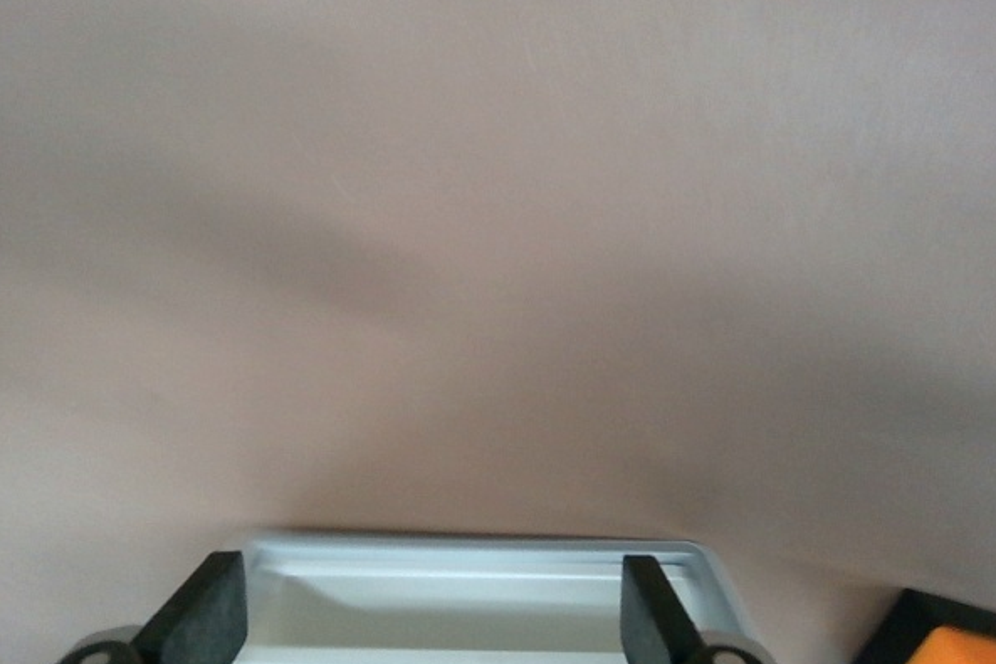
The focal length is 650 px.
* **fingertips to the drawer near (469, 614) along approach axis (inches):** 9.0
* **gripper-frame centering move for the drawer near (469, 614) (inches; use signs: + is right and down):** [0.3, 5.0]
